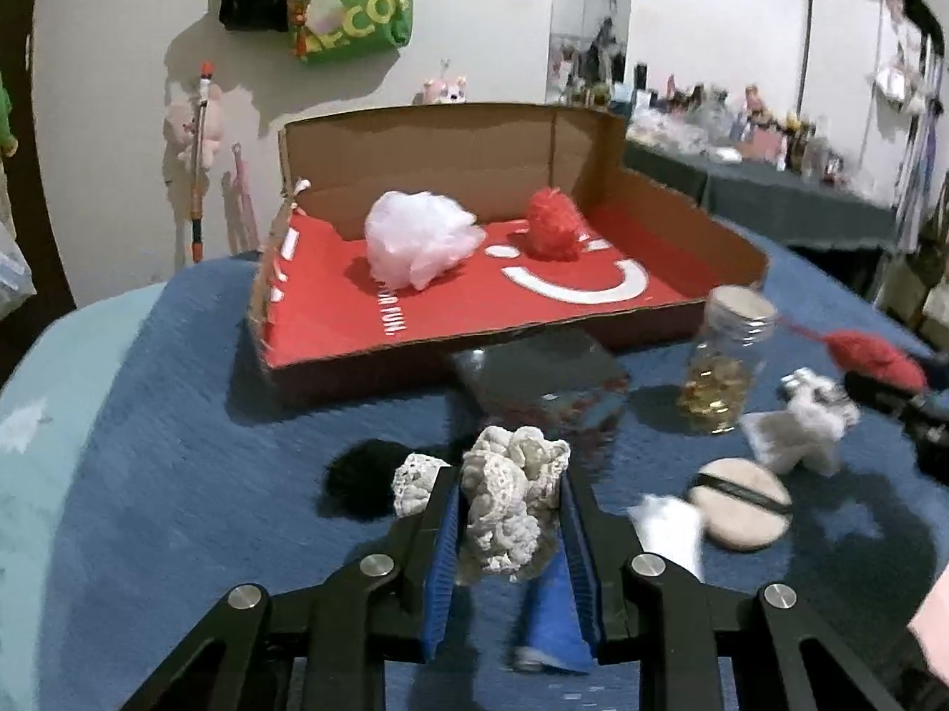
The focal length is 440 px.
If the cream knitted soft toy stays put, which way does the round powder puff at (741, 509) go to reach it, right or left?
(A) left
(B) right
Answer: (A)
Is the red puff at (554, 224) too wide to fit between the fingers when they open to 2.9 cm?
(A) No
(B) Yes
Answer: (B)
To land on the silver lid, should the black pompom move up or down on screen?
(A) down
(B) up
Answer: (B)
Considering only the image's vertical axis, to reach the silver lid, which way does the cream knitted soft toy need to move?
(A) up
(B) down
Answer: (A)
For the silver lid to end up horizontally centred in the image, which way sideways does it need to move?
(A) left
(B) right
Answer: (A)
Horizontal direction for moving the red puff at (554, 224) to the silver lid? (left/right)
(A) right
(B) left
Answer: (A)
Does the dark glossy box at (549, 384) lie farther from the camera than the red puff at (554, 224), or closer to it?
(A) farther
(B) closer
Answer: (B)
